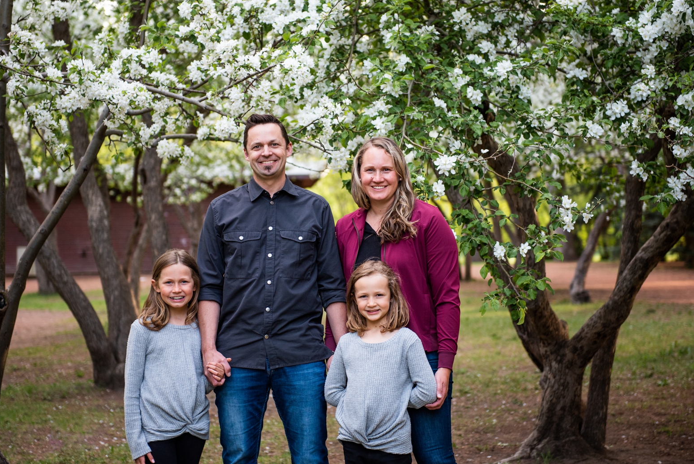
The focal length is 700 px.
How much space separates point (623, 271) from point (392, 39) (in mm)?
2790

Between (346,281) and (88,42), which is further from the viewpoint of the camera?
(88,42)

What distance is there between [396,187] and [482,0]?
2233 millimetres

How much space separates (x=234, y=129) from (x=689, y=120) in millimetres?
2662

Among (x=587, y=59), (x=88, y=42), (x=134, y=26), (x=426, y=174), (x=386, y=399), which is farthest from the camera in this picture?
(x=88, y=42)

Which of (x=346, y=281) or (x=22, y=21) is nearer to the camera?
(x=346, y=281)

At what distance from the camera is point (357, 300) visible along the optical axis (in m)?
2.86

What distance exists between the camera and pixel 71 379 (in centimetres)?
891

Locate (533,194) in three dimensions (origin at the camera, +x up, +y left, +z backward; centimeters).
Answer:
(20, -100, -379)

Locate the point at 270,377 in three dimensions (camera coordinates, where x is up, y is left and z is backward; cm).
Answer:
(-62, 33, -298)

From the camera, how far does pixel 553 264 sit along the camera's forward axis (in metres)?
31.7

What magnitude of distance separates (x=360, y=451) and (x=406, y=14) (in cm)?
318

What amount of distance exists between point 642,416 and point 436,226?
513 centimetres

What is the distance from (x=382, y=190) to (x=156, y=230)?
640cm

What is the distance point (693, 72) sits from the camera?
3.94 m

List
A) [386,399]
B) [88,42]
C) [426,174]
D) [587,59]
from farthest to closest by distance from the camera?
[88,42] → [587,59] → [426,174] → [386,399]

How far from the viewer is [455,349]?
2.90 m

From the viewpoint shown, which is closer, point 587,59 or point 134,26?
point 587,59

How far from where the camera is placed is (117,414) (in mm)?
7221

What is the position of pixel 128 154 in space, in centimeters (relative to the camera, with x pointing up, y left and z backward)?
(147, 413, -1314)

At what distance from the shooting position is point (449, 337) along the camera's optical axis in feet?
9.51

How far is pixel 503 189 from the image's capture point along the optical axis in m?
3.91

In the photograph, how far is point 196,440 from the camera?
3.02m
